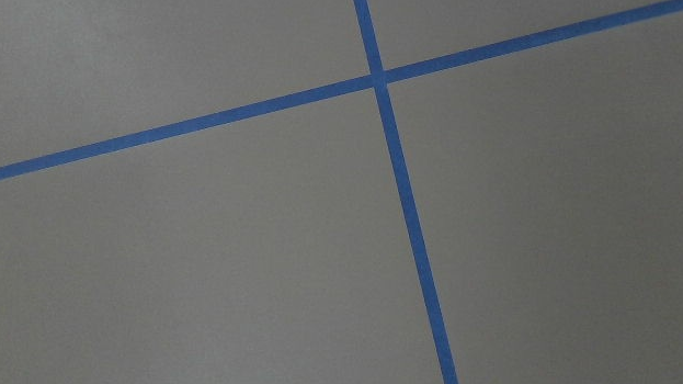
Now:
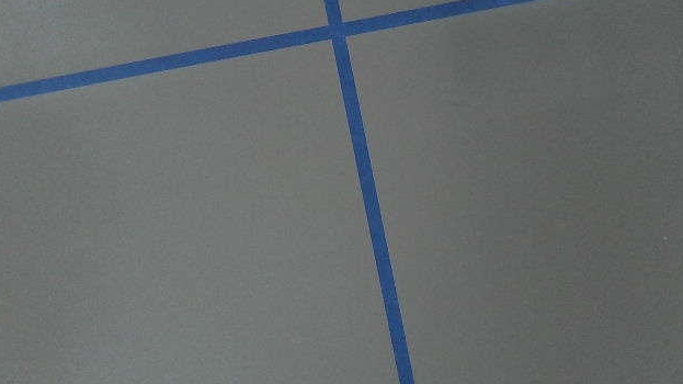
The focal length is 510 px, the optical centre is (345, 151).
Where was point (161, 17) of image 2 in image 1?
[222, 75]
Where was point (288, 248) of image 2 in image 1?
[342, 281]
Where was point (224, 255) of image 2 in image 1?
[283, 287]
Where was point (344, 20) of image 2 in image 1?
[385, 68]
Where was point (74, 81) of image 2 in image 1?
[150, 136]
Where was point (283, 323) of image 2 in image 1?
[339, 350]
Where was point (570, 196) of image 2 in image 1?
[614, 227]
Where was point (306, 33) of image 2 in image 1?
[351, 82]
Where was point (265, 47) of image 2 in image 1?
[314, 97]
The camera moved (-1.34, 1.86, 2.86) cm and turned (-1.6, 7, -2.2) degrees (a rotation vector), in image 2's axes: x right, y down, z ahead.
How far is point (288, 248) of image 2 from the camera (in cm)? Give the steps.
Match in image 1: (342, 281)
Lens distortion: small
Corrected for the turn = (342, 281) rotated by (1.6, -7, 2.2) degrees = (275, 266)
Disparity in y = 266 − 248 = 18 px
Pixels from centre = 266 − 151 = 115 px
Depth = (focal length × move down − pixels from centre × move ahead) ÷ disparity = (510 × 1.86 − 115 × 2.86) ÷ 18 = (948.6 − 328.9) ÷ 18 = 619.7 ÷ 18 = 34.4 cm
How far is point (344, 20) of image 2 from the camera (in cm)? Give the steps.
Match in image 1: (385, 68)
Lens distortion: small
Corrected for the turn = (385, 68) rotated by (1.6, -7, 2.2) degrees = (326, 54)
Disparity in y = 54 − 20 = 34 px
Pixels from centre = 54 − 151 = -97 px
Depth = (focal length × move down − pixels from centre × move ahead) ÷ disparity = (510 × 1.86 − (-97) × 2.86) ÷ 34 = (948.6 − (-277.42)) ÷ 34 = 1226.02 ÷ 34 = 36.1 cm
